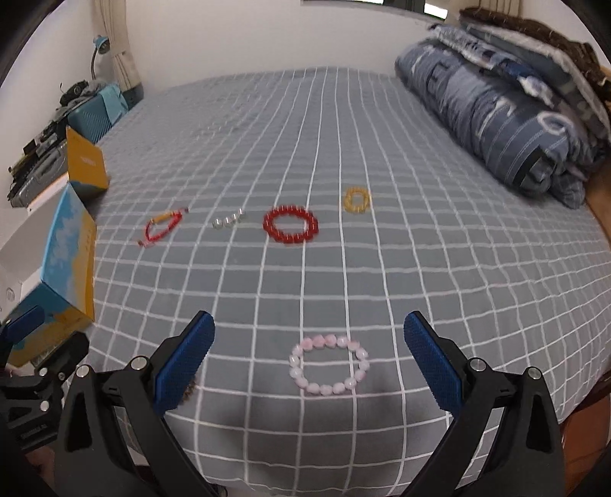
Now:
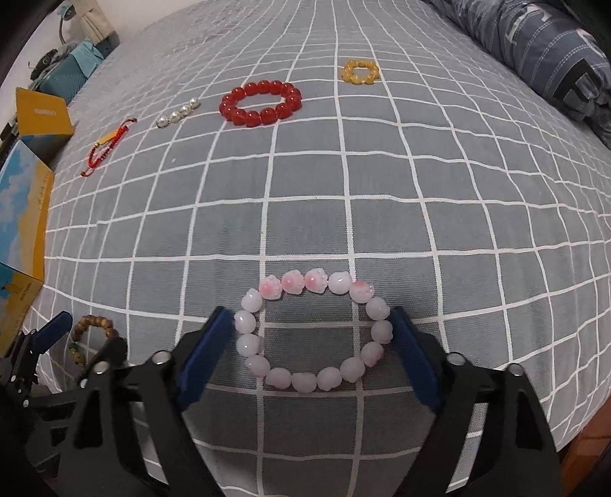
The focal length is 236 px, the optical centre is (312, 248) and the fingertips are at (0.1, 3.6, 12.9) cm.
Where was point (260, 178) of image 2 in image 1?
[297, 284]
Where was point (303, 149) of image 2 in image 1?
[321, 265]
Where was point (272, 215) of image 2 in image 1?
[306, 306]
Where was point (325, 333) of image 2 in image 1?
[335, 367]
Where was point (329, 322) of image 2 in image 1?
[337, 361]
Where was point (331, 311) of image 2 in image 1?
[338, 356]
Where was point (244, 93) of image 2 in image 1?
[278, 214]
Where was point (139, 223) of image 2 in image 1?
[213, 301]
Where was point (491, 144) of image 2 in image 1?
[440, 253]
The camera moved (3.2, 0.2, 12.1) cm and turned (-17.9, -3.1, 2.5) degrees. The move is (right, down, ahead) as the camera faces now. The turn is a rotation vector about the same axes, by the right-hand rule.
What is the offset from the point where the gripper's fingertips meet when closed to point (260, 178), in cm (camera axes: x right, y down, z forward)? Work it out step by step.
Same point in image 1: (297, 284)
Lens distortion: small
Without the rotation = (297, 284) rotated by (17.9, 3.1, -2.5) degrees = (310, 210)
Shift in x = 310 - 260 = 50 px
Pixels from centre = 310 - 312 = -2 px
Depth = (focal length × move right - pixels from centre × move ahead) / shift = (236 × 3.2 - (-2) × 12.1) / 50 = (755.2 - (-24.2)) / 50 = 779.4 / 50 = 15.6 cm
Right of the camera ≈ -3.6 cm
Down from the camera ≈ -4.9 cm
From the fingertips = (right, down, depth) - fingertips = (-3.6, -4.9, 15.6) - (0.1, 3.6, 12.9) = (-3.7, -8.5, 2.7) cm
Would the fingertips close on that exact spot? no
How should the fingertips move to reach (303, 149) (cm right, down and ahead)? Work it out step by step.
Same point in image 1: (321, 265)
Lens distortion: too large to triangulate
Depth ≈ 15.5 cm
Right of the camera ≈ -0.6 cm
Down from the camera ≈ -7.0 cm
From the fingertips = (right, down, depth) - fingertips = (-0.6, -7.0, 15.5) - (0.1, 3.6, 12.9) = (-0.7, -10.6, 2.6) cm
Would the fingertips close on that exact spot? no
